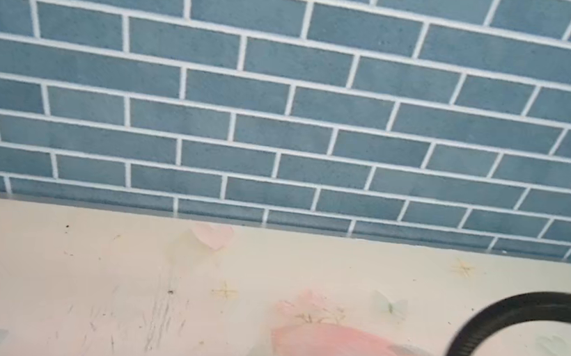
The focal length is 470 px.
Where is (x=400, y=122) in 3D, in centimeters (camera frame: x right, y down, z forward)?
(13.7, -5.6, 60.1)

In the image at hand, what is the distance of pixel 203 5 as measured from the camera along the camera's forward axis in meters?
0.52

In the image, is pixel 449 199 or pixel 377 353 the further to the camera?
pixel 449 199

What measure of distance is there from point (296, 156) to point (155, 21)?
221 millimetres

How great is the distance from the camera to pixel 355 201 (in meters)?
0.66

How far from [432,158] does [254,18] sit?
11.02 inches

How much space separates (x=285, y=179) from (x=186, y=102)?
15.8 centimetres

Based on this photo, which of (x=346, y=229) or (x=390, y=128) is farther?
(x=346, y=229)

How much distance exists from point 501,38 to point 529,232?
289 millimetres

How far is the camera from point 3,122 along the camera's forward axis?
1.828ft

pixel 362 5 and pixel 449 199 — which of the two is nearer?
pixel 362 5

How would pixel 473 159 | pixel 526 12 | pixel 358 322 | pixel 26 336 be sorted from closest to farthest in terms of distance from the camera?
pixel 26 336, pixel 358 322, pixel 526 12, pixel 473 159

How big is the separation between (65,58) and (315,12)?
0.28m

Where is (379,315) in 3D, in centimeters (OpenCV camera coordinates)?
(10.6, 15.1, 53.1)

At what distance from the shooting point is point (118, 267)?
0.51 metres

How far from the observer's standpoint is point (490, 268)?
2.121 feet

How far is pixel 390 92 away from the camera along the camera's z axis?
1.906 feet

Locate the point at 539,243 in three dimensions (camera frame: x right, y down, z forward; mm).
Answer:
(376, 97, 723)

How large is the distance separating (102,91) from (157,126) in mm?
71

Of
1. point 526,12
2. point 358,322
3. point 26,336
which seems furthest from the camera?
point 526,12

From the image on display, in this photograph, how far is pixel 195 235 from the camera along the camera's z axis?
579 millimetres

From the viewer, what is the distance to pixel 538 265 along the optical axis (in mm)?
678

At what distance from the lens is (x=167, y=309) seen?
47.3 cm
